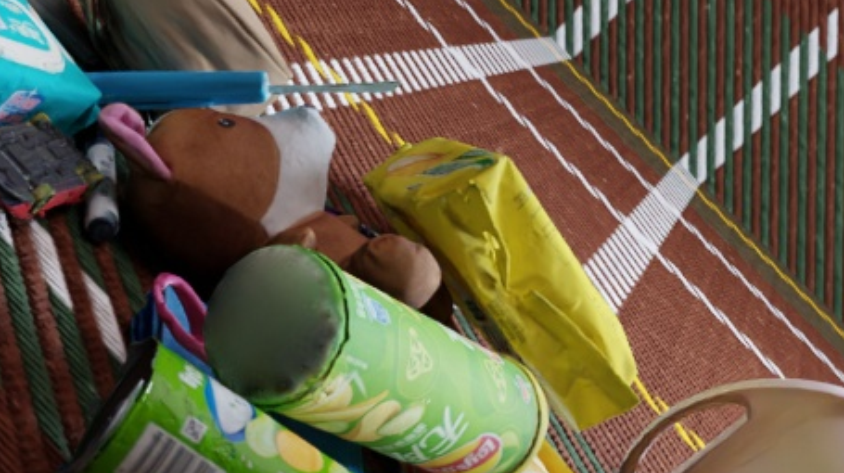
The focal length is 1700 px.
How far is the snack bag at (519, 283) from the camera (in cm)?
98.8
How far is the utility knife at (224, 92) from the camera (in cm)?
93.3
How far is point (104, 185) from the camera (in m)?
0.923
